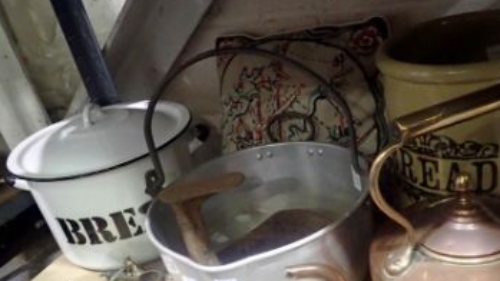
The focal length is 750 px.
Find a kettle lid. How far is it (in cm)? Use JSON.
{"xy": [469, 230], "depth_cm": 75.9}
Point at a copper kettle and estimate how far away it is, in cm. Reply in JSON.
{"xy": [462, 271], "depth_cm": 74.4}
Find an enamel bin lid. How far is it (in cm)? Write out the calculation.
Position in the image: (95, 141)
Opposite edges: (7, 167), (189, 115)
Size in the image = sqrt((189 - 7)^2 + (167 - 115)^2) = 189 px
Physical size ≈ 25.9 cm
Depth = focal length * physical size / size in the image = 750 * 25.9 / 189 = 102.8 cm
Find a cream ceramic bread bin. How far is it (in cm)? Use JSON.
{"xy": [467, 72], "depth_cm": 80.5}
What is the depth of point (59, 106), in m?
1.43
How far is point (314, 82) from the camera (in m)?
1.09
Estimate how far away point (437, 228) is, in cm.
77.2
